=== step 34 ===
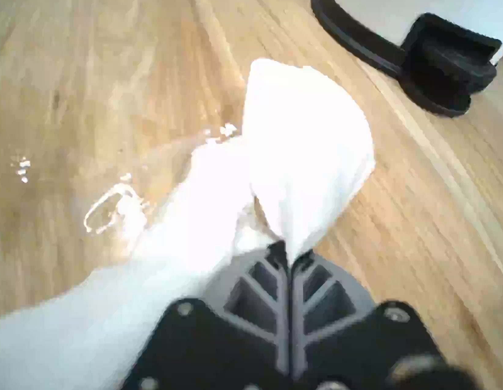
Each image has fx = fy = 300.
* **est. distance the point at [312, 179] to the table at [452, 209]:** 91 mm
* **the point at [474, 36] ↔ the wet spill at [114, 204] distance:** 230 mm
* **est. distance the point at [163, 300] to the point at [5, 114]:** 125 mm
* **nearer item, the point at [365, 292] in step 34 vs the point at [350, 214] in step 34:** the point at [365, 292] in step 34
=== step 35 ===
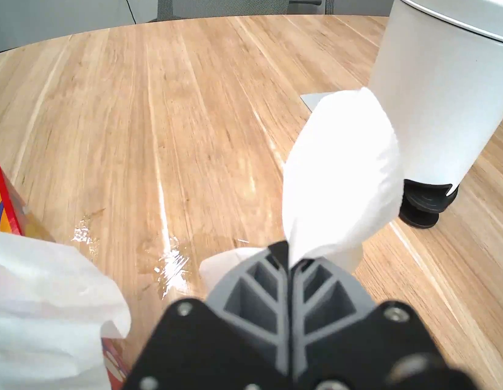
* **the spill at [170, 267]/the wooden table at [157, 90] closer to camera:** the spill
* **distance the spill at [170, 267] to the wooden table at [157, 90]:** 357 mm
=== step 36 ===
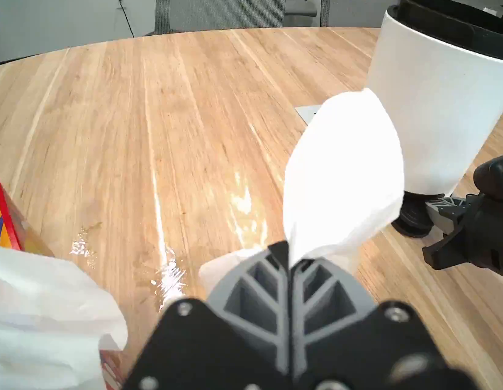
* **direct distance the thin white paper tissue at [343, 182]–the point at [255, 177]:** 312 mm
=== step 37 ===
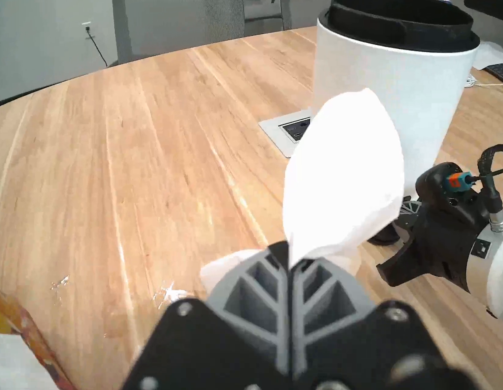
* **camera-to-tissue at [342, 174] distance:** 120 mm
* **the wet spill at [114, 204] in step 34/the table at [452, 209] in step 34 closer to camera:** the wet spill
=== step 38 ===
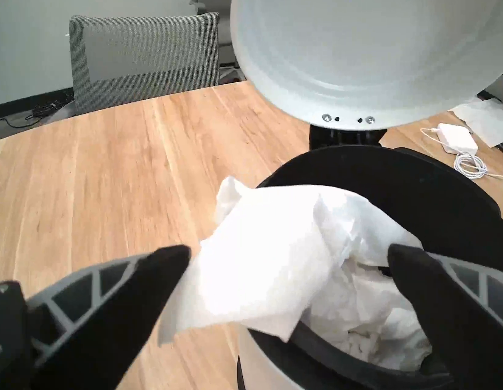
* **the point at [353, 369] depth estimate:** 101 mm
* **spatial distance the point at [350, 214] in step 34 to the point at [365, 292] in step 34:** 58 mm
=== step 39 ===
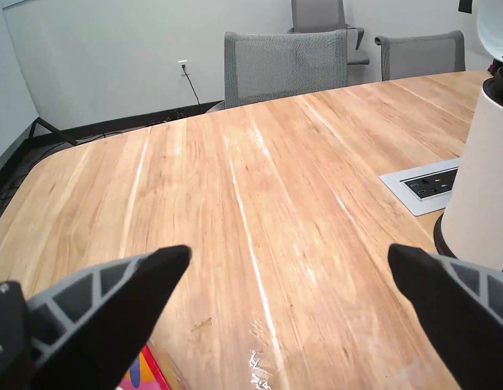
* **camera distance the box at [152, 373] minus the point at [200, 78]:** -2324 mm
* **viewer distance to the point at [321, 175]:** 572 mm
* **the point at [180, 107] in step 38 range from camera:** 733 mm
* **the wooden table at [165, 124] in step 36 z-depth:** 510 mm
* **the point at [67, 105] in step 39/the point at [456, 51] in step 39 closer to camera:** the point at [456, 51] in step 39
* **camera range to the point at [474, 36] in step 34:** 157 mm
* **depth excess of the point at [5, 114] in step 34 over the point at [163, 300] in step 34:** 33 mm
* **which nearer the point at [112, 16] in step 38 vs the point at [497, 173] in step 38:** the point at [497, 173] in step 38
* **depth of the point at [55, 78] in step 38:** 2158 mm
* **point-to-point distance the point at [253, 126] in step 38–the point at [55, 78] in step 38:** 2248 mm
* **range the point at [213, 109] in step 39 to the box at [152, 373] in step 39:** 1005 mm
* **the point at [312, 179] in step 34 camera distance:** 118 mm
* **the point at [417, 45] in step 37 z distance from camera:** 214 mm
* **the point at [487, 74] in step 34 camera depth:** 156 mm
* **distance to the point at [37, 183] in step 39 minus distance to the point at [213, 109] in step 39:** -419 mm
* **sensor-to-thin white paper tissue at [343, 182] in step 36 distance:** 118 mm
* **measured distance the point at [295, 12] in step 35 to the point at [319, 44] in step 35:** 1768 mm
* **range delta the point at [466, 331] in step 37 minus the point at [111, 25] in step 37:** -1918 mm
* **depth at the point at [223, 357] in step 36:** 66 mm
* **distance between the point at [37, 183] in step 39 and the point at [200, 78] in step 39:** 2092 mm
